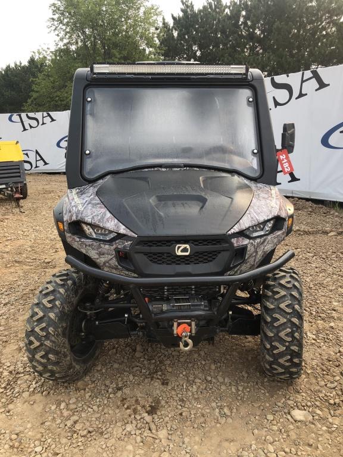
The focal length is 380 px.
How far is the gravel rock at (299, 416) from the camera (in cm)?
252.7
